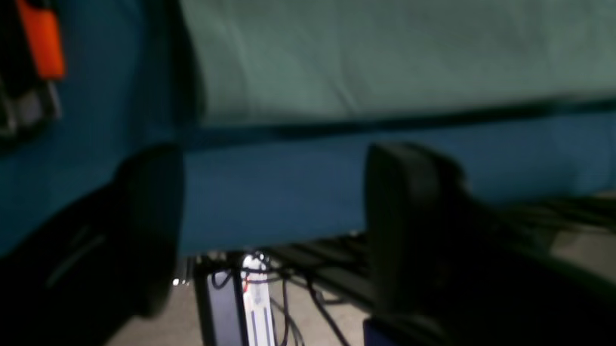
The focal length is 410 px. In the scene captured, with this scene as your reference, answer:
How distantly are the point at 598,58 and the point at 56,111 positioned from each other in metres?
0.280

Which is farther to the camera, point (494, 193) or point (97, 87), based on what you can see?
point (494, 193)

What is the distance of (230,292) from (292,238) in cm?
72.2

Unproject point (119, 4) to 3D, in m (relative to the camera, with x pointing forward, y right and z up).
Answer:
(0.146, -0.067, 0.059)

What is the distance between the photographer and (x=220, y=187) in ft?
0.532

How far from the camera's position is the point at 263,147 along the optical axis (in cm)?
16.9

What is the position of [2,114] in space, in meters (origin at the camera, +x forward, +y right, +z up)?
(0.126, -0.097, 0.018)

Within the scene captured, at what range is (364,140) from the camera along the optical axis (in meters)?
0.189

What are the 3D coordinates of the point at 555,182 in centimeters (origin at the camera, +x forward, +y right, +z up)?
(24.2, 14.1, -0.6)

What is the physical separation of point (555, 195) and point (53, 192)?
25.4 centimetres

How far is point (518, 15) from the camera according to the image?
8.74 inches

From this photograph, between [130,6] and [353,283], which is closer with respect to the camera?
[130,6]

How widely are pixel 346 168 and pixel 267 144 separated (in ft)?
0.127

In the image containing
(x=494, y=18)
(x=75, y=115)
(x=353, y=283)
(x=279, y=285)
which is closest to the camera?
(x=75, y=115)

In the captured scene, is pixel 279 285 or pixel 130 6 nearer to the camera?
pixel 130 6

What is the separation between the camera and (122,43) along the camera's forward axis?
14.7cm

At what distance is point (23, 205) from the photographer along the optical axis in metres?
0.134

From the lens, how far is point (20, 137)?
0.437ft

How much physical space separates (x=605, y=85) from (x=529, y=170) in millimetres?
77

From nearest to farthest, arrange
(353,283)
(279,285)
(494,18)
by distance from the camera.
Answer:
(494,18), (353,283), (279,285)

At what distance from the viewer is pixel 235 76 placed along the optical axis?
0.159m

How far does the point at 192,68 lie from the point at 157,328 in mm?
804

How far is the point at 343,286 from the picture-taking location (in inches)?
18.84
